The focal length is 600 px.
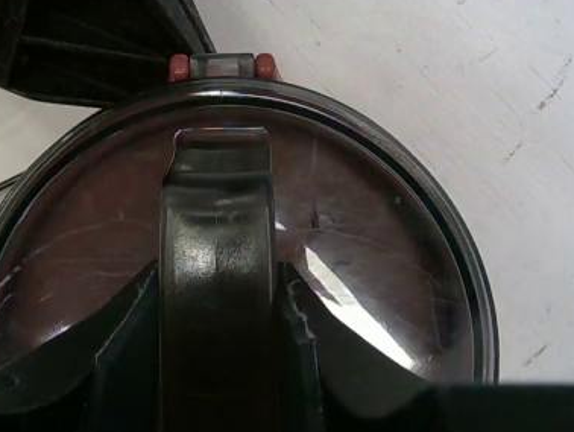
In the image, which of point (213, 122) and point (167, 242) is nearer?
point (167, 242)

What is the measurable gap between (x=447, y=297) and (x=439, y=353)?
0.049ft

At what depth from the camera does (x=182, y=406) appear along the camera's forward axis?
0.116 meters

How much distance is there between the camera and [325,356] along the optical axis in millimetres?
87

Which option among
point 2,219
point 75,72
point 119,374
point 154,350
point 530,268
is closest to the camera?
point 119,374

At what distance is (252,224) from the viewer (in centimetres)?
12.2

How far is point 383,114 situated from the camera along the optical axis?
315mm

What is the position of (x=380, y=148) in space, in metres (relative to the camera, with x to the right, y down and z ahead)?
(0.025, -0.018, 0.160)

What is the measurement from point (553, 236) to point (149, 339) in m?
0.266

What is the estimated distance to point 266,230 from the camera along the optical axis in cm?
12.3

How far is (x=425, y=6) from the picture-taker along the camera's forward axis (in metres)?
0.321

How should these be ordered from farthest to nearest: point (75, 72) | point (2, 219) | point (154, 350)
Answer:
point (75, 72) > point (2, 219) > point (154, 350)

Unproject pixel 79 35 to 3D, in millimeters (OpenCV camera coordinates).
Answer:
(-63, -55, 176)

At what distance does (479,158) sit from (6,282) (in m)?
0.243

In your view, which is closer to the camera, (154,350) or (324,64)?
(154,350)

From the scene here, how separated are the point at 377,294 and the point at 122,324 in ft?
0.269

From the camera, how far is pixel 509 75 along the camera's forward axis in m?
0.321

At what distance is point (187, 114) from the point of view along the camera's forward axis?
0.157 metres

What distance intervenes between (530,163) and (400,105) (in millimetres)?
74

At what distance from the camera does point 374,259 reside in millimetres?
161

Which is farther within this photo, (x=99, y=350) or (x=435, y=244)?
(x=435, y=244)

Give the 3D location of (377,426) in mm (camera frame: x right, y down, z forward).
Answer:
(6, 15, 44)
